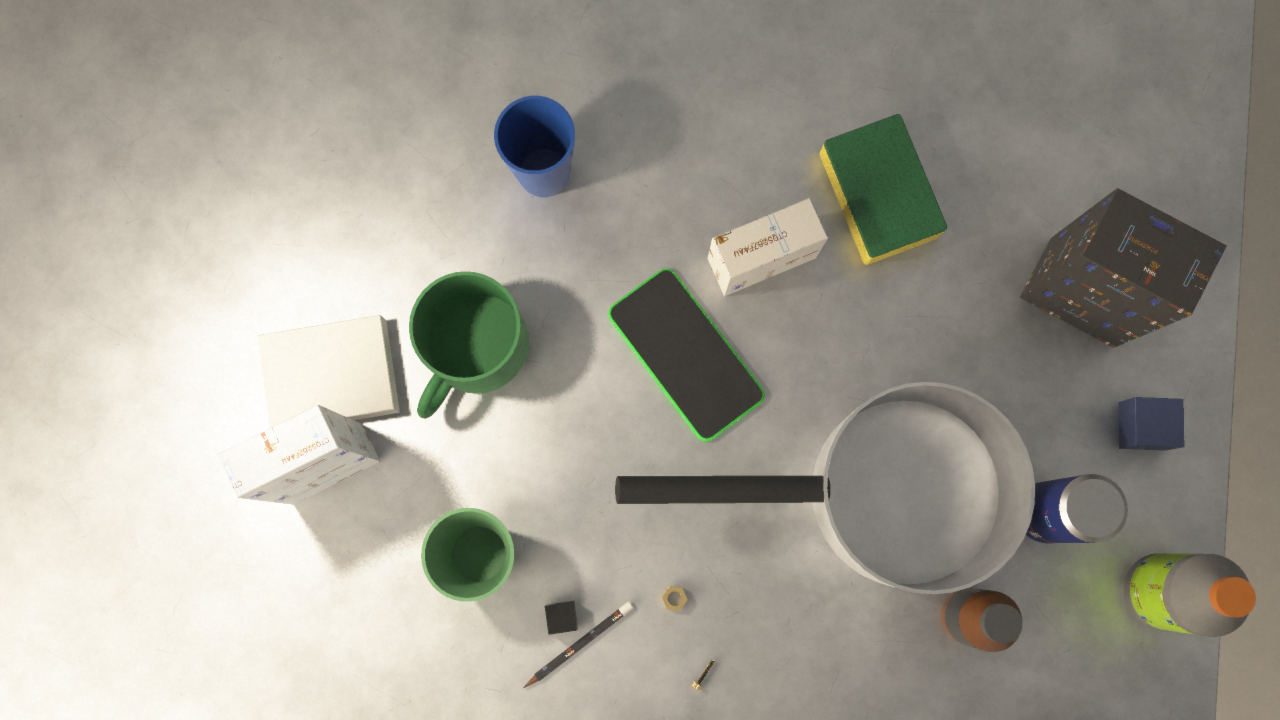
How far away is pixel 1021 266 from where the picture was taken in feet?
3.996

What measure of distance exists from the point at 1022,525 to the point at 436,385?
0.489 meters

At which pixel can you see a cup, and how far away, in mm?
(467, 554), 1179 mm

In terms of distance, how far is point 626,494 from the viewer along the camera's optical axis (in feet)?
3.500

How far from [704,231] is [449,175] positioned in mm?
235

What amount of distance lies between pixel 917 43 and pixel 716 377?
360mm

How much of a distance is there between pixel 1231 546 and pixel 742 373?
1256 mm

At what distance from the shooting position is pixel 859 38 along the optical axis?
1247 mm

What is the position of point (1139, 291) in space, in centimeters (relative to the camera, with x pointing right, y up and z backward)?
(38.3, 5.3, -104.8)

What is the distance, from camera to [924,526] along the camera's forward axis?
3.880 ft

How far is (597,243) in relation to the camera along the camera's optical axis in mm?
1221

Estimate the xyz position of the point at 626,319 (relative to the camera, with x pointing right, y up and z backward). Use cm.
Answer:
(-1.2, 3.6, -120.3)

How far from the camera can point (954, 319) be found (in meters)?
1.211

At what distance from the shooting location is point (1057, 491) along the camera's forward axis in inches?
42.39

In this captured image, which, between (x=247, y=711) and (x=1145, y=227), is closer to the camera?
(x=1145, y=227)

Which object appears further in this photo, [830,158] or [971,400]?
[830,158]

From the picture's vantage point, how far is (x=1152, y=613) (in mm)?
1125
